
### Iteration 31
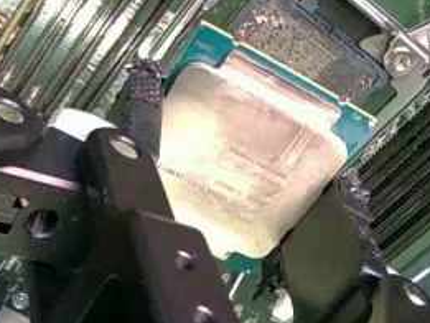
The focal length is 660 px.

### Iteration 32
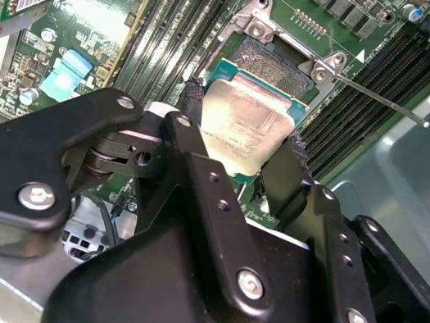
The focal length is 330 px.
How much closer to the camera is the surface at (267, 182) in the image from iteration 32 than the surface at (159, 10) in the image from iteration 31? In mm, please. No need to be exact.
49 millimetres
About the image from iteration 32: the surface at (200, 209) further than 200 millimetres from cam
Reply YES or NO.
NO
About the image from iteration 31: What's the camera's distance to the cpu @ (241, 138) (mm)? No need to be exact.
approximately 144 millimetres
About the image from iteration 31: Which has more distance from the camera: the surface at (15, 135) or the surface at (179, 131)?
the surface at (179, 131)
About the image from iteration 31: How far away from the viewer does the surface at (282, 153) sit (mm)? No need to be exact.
approximately 146 millimetres
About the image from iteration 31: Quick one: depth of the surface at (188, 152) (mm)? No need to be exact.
approximately 145 millimetres
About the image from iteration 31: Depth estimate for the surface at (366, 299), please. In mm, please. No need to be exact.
approximately 125 millimetres
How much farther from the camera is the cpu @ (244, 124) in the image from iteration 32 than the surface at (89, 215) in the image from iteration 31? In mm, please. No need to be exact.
41 millimetres
